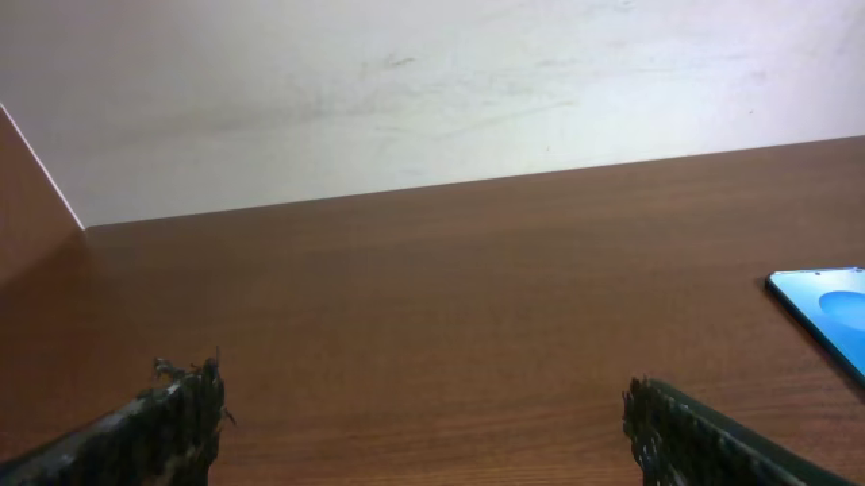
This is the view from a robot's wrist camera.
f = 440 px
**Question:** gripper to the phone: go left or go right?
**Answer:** right

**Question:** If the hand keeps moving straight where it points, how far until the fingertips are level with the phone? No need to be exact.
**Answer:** approximately 21 cm

